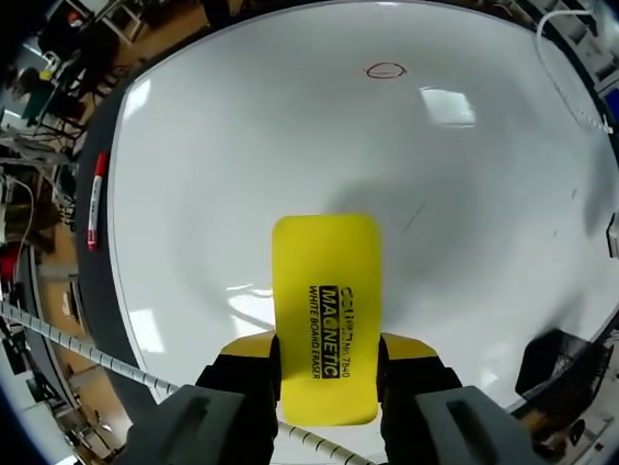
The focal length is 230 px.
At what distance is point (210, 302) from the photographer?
19.0cm

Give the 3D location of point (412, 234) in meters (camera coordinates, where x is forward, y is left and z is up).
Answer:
(0.169, -0.081, -0.001)

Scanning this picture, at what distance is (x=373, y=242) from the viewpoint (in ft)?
0.307

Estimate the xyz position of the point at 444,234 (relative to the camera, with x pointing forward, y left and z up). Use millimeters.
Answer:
(165, -109, -1)

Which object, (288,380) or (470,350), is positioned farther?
(470,350)

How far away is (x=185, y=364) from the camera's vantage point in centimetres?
19.1

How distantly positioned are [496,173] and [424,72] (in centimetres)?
12.5

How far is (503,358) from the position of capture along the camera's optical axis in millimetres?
145

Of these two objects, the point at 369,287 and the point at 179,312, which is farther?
the point at 179,312

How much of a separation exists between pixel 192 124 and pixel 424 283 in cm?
27.2

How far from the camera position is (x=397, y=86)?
177 mm

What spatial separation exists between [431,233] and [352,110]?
12.5 cm

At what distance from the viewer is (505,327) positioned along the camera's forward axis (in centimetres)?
14.8

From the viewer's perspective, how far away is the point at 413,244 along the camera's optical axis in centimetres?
16.8

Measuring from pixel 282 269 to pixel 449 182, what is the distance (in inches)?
6.23

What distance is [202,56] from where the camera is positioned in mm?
216

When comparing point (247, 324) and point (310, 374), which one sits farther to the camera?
point (247, 324)
